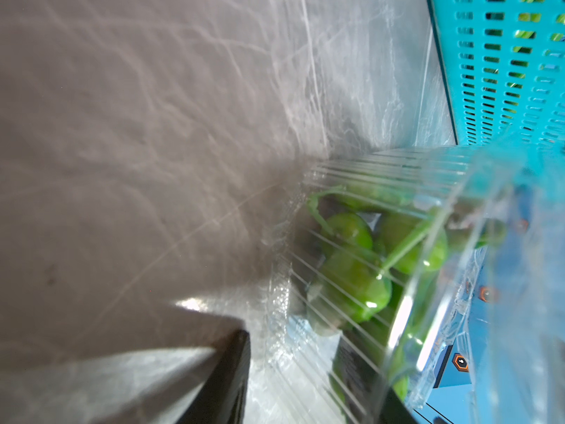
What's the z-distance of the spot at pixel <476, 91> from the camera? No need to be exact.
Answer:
Depth: 0.16 m.
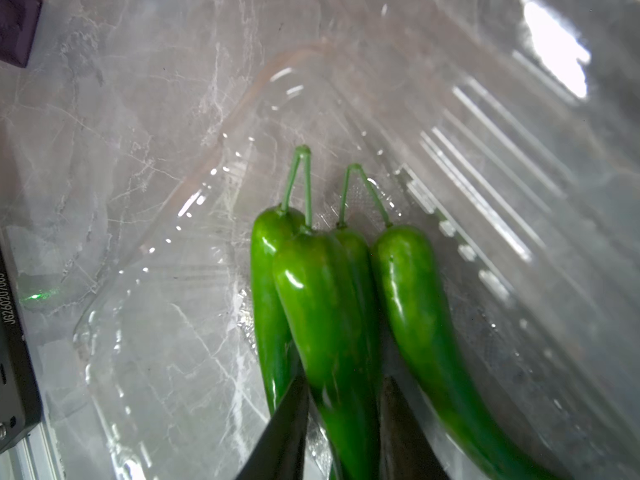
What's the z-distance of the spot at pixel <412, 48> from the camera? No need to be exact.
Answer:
Depth: 0.11 m.
